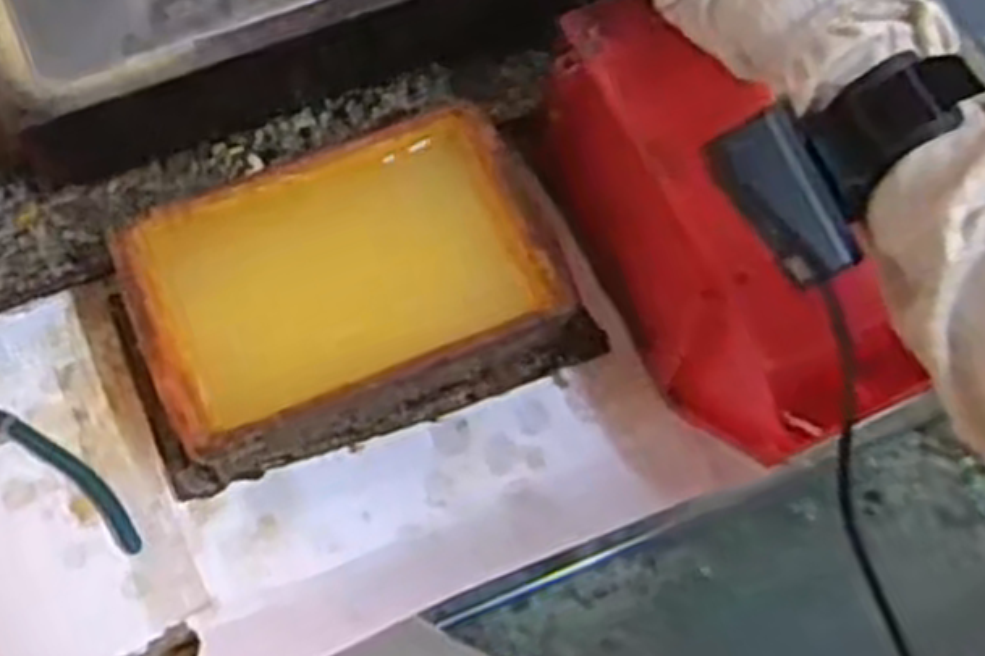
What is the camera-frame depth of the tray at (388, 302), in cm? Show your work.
Opposite edges: (131, 369), (547, 220)
Real size across the line of sight ~ 22.5 cm
Apparent size = sqrt((547 - 131)**2 + (369 - 220)**2) = 442 px
Focal length ~ 1230 px
Distance = focal length * real size / apparent size = 1230 * 22.5 / 442 = 62.6 cm
